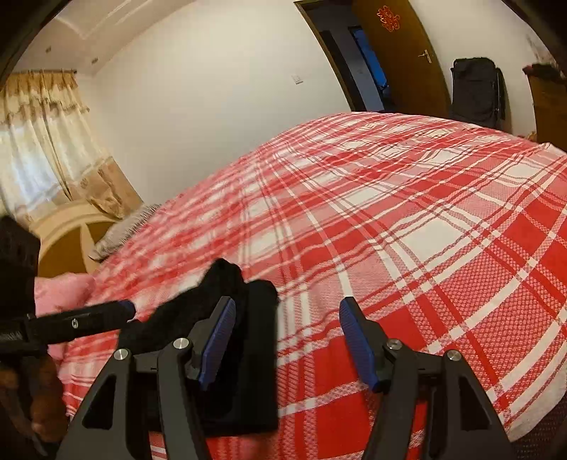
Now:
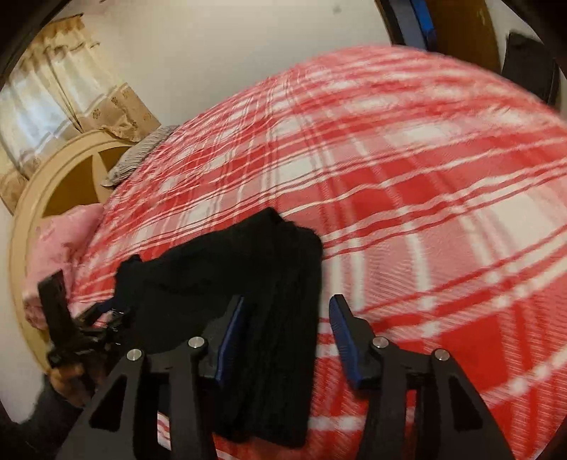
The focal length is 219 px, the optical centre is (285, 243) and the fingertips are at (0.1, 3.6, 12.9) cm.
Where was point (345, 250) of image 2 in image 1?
[296, 292]
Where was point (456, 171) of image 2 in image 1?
[381, 219]
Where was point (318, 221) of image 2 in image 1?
[278, 277]
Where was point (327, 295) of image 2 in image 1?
[285, 323]
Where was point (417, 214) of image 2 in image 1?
[347, 257]
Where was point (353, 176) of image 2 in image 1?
[305, 241]
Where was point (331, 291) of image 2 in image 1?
[287, 320]
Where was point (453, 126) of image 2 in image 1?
[388, 182]
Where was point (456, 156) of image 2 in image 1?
[384, 208]
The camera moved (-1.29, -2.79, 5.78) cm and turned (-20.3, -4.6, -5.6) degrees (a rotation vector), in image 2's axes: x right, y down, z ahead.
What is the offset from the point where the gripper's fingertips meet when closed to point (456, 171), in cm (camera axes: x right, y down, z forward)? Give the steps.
In image 1: (381, 219)
Lens distortion: too large to triangulate
Depth ≈ 12.6 cm
Right of the camera ≈ 13.6 cm
Down from the camera ≈ -5.7 cm
From the fingertips = (right, down, depth) − fingertips = (13.6, -5.7, 12.6) − (0.1, 3.6, 12.9) = (13.5, -9.3, -0.3) cm
If I closed now, would that point be between the fingertips? no
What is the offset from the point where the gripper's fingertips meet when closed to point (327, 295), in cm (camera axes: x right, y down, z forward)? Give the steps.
In image 1: (285, 323)
Lens distortion: small
With the camera's turn undone = (285, 323) rotated by (20.3, 4.6, 5.6) degrees = (299, 243)
Parallax in y = 243 − 295 = -52 px
Pixels from centre = 243 − 243 = 0 px
Depth = (focal length × move down − pixels from centre × move ahead) / parallax = (219 × (-2.79) − 0 × 5.78) / (-52) = (-611.01 − 0) / (-52) = -611.01 / (-52) = 11.8 cm
Right of the camera = (x − centre x) × depth / focal length = (327 − 285) × 11.8 / 219 = 2.3 cm
Down from the camera = (y − centre y) × depth / focal length = (295 − 243) × 11.8 / 219 = 2.8 cm
From the fingertips = (right, down, depth) − fingertips = (2.3, 2.8, 11.8) − (0.1, 3.6, 12.9) = (2.2, -0.8, -1.1) cm
If I closed now, would that point be between the fingertips? maybe
